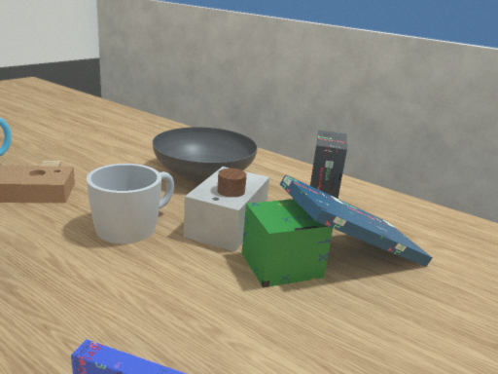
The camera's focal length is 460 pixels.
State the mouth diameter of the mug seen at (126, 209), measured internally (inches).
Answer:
3.0
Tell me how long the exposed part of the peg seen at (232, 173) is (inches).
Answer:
0.9
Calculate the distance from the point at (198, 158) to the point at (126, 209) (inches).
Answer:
11.1
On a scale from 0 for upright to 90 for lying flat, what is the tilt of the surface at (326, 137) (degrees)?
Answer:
90
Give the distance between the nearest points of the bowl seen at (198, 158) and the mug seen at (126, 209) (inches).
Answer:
2.3
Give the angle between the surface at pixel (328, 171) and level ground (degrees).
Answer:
90
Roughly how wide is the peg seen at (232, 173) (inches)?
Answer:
1.4
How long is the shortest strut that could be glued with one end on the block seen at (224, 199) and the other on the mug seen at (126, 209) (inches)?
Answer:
1.2
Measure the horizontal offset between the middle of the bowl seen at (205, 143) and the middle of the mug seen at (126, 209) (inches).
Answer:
8.1
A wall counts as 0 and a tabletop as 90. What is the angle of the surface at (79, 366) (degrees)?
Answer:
0
